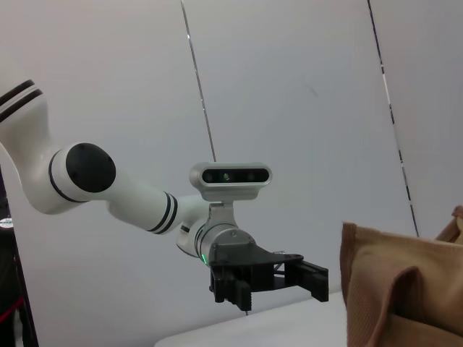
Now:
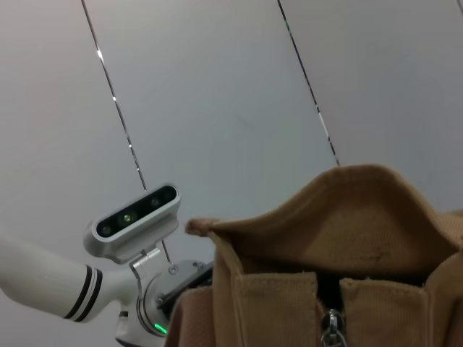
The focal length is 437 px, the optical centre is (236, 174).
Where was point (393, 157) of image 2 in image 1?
[453, 140]
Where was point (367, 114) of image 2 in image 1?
[434, 94]
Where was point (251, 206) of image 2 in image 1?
[306, 170]
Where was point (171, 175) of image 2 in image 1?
[237, 133]
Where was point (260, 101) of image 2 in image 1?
[328, 70]
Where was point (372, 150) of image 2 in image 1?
[434, 131]
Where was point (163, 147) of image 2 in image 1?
[232, 106]
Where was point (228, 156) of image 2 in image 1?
[291, 121]
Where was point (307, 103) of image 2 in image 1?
[375, 77]
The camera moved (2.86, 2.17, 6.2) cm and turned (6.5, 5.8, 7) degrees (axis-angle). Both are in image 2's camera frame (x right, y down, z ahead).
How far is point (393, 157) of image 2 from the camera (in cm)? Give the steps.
In image 1: (453, 140)
Lens distortion: small
Without the rotation = (453, 140) rotated by (-6.5, -5.8, -7) degrees = (397, 168)
Shift in y = 168 - 157 = 11 px
Pixels from centre = 168 - 174 = -6 px
Depth = (focal length * move down - pixels from centre * move ahead) / shift = (437 * 2.17 - (-6) * 6.2) / 11 = (948.29 - (-37.2)) / 11 = 985.49 / 11 = 89.6 cm
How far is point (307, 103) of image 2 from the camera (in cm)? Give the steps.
In image 1: (375, 77)
Lens distortion: small
Without the rotation = (375, 77) rotated by (-6.5, -5.8, -7) degrees = (316, 117)
Shift in y = 117 - 103 = 14 px
Pixels from centre = 117 - 174 = -57 px
Depth = (focal length * move down - pixels from centre * move ahead) / shift = (437 * 2.17 - (-57) * 6.2) / 14 = (948.29 - (-353.4)) / 14 = 1301.69 / 14 = 93.0 cm
